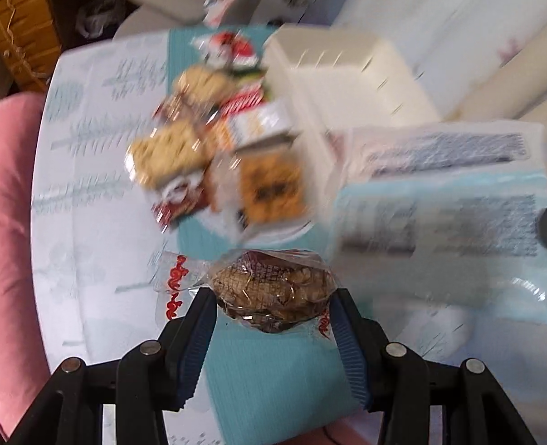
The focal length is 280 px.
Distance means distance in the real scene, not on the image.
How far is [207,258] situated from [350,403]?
0.889 feet

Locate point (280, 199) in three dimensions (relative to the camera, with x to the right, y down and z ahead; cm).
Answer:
(0.8, -2.6, 31.0)

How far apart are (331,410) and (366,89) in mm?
531

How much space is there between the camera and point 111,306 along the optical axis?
0.272 metres

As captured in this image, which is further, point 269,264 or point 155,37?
point 155,37

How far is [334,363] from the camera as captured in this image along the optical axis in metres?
0.320

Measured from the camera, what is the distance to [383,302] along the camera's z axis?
1.180 ft

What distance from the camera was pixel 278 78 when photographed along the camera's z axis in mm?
349

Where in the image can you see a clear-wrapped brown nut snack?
[271, 289]

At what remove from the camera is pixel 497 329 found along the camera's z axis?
15.97 inches

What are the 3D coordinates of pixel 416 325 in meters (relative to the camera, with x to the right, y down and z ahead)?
(0.217, 0.155, 0.364)

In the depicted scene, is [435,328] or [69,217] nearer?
[69,217]

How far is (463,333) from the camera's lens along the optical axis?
1.263 feet

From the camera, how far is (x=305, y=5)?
0.555m

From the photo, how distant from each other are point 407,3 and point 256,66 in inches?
13.96

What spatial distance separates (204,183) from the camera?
0.330 meters

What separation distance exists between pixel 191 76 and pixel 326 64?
0.821 feet

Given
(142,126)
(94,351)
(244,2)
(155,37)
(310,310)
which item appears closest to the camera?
(310,310)

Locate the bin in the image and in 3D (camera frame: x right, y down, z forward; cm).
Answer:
[344,67], at (13.6, -29.5, 46.4)
